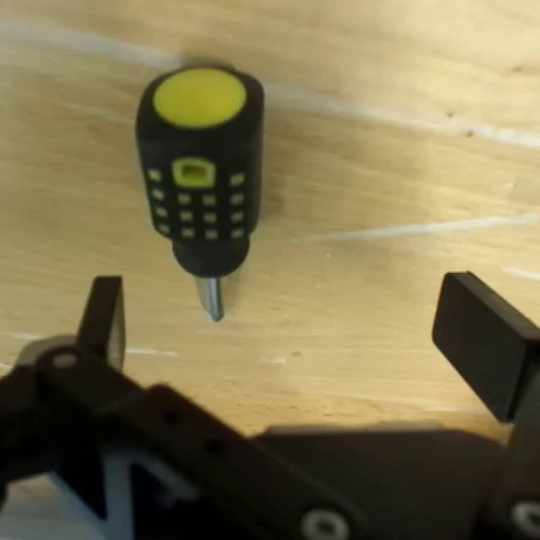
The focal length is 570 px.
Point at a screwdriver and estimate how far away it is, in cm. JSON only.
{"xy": [199, 115], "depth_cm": 13.5}
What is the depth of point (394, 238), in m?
0.20
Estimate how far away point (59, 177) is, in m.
0.18
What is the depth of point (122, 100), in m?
0.16
